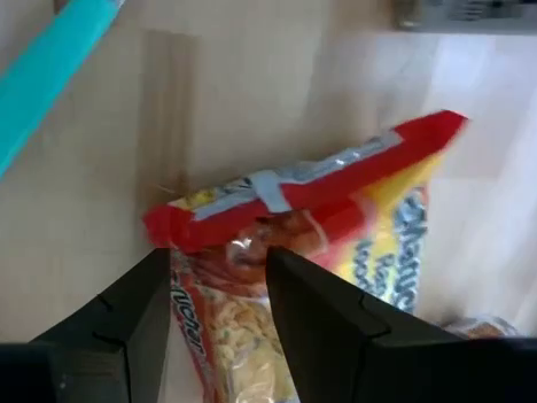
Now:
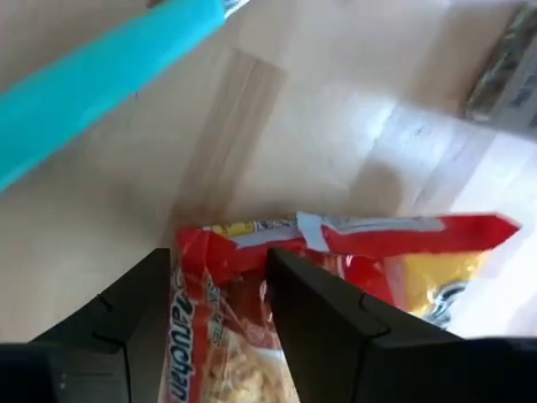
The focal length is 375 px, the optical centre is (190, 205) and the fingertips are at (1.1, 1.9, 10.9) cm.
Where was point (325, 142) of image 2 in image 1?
[261, 90]
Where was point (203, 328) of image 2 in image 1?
[195, 290]
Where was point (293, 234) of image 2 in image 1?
[254, 197]
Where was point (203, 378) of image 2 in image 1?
[208, 331]
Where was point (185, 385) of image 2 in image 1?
[199, 340]
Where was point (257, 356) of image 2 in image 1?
[244, 301]
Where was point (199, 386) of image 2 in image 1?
[208, 338]
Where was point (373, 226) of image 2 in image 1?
[330, 167]
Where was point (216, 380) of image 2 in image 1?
[216, 330]
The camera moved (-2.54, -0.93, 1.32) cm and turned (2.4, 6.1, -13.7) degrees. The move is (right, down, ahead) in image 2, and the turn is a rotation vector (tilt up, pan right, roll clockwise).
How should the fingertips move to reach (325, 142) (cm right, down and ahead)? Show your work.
Same point in image 1: (261, 90)
Lens distortion: small
With the camera's turn undone = (261, 90) rotated by (-2.4, -6.1, 13.7) degrees = (243, 123)
Shift in x = 243 - 325 = -82 px
Pixels from centre = 243 - 190 = 53 px
Depth = (focal length * move right - pixels from centre * move ahead) / shift = (375 * (-2.54) - 53 * 1.32) / (-82) = (-952.5 - 69.96) / (-82) = -1022.46 / (-82) = 12.5 cm
Right of the camera = (x - centre x) * depth / focal length = (325 - 190) * 12.5 / 375 = 4.5 cm
Down from the camera = (y - centre y) * depth / focal length = (142 - 205) * 12.5 / 375 = -2.1 cm
From the fingertips = (right, down, depth) - fingertips = (4.5, -2.1, 12.5) - (1.1, 1.9, 10.9) = (3.4, -4.0, 1.6) cm
Would closing now pinch that exact spot? no
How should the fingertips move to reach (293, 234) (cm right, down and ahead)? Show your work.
Same point in image 1: (254, 197)
Lens distortion: small
With the camera's turn undone = (254, 197) rotated by (-2.4, -6.1, 13.7) degrees = (212, 223)
Shift in x = 212 - 293 = -81 px
Pixels from centre = 212 - 190 = 22 px
Depth = (focal length * move right - pixels from centre * move ahead) / shift = (375 * (-2.54) - 22 * 1.32) / (-81) = (-952.5 - 29.04) / (-81) = -981.54 / (-81) = 12.1 cm
Right of the camera = (x - centre x) * depth / focal length = (293 - 190) * 12.1 / 375 = 3.3 cm
Down from the camera = (y - centre y) * depth / focal length = (234 - 205) * 12.1 / 375 = 0.9 cm
From the fingertips = (right, down, depth) - fingertips = (3.3, 0.9, 12.1) - (1.1, 1.9, 10.9) = (2.2, -1.0, 1.2) cm
Would closing now pinch that exact spot? maybe
